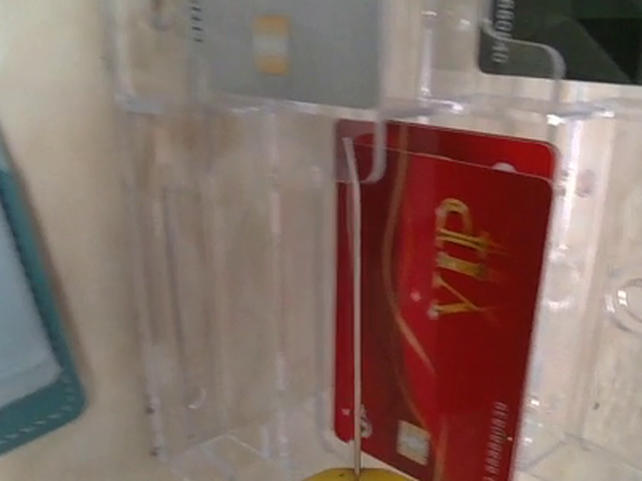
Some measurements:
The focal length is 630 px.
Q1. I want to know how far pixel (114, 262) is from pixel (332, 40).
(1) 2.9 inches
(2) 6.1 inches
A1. (1)

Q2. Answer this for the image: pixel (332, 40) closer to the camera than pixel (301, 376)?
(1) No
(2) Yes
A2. (2)

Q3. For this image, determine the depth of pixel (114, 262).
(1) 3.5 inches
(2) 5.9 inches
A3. (2)

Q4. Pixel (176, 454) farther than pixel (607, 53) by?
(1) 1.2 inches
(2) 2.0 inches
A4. (2)

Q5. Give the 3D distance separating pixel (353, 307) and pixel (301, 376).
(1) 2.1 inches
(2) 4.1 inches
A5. (1)

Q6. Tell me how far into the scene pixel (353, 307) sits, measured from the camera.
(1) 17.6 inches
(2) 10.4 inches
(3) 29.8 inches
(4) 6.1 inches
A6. (4)

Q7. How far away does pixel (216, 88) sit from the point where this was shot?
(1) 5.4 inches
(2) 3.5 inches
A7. (1)

